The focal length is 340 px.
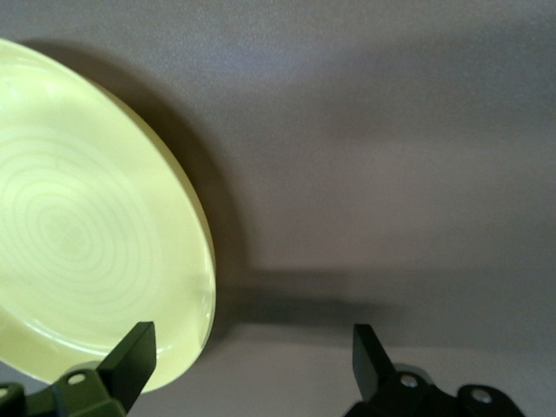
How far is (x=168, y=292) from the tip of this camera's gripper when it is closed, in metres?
0.048

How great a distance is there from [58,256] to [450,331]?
19.6cm

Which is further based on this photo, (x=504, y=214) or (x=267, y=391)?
(x=267, y=391)

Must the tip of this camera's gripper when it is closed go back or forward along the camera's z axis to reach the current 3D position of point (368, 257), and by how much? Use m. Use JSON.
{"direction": "back", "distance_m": 0.022}

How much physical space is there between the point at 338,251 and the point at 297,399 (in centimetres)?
9.6

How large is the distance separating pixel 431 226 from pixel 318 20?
0.281ft

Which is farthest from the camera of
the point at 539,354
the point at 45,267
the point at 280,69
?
the point at 45,267

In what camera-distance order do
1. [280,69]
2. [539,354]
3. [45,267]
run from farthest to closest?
[45,267] → [539,354] → [280,69]

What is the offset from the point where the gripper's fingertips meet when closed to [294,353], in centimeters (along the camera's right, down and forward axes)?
(1.8, 1.3, 0.7)

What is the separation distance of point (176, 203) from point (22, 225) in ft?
0.308

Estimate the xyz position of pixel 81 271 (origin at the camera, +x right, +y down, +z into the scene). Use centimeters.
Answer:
(-10.5, 3.3, 17.6)

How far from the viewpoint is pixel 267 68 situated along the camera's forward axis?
121mm

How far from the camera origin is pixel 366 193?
131 mm

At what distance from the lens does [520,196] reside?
119mm

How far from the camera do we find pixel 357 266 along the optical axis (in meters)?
0.144

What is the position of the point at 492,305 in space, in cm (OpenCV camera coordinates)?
(8.7, 3.9, 13.7)

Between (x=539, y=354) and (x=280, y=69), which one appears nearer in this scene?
(x=280, y=69)

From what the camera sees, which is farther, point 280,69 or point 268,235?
point 268,235

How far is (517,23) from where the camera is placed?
0.330 ft

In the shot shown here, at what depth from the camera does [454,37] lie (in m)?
0.105

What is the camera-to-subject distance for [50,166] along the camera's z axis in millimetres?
154

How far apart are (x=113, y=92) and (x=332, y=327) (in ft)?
0.466

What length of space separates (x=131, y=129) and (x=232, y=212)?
0.173ft

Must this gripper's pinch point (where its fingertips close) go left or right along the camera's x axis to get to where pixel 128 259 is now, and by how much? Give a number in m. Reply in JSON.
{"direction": "left", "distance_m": 0.064}

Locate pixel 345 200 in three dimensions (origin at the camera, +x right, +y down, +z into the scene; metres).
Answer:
(0.026, -0.004, 0.134)

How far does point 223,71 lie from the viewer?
0.125m

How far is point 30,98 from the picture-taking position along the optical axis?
0.463ft
